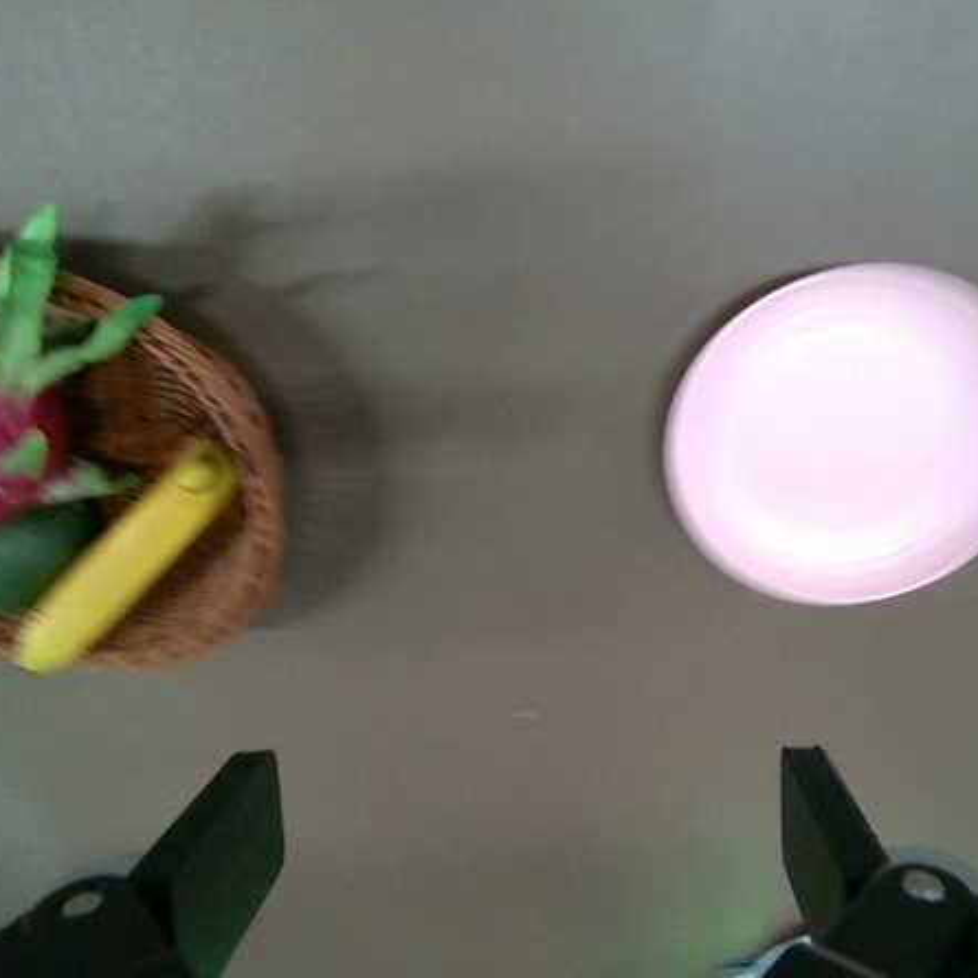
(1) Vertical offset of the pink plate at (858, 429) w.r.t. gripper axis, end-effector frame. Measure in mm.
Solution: 37 mm up
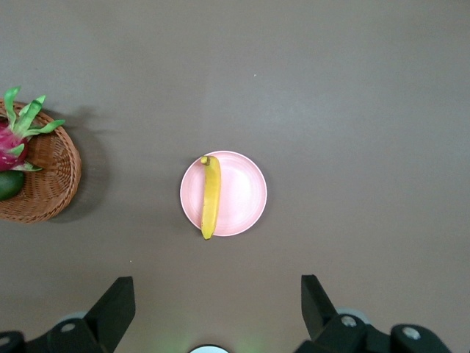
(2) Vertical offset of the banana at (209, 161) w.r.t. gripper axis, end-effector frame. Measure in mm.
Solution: 43 mm up
